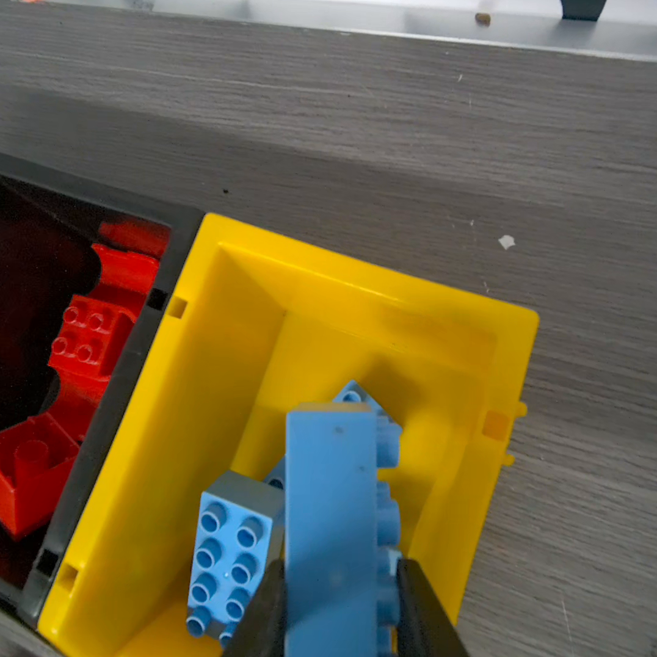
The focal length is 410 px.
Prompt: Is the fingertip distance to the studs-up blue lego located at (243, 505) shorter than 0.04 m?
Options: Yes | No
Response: No

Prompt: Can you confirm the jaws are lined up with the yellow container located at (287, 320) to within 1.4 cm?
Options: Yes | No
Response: No

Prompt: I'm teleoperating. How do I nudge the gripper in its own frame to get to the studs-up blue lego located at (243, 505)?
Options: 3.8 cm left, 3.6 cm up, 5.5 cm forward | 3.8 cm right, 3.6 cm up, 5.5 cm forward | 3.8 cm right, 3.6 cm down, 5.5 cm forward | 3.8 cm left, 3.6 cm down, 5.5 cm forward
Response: 3.8 cm left, 3.6 cm down, 5.5 cm forward

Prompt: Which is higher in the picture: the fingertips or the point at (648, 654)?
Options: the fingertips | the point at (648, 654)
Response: the fingertips

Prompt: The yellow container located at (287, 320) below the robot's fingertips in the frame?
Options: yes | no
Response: no

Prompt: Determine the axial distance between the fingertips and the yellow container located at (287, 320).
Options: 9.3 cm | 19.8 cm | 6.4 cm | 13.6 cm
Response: 13.6 cm

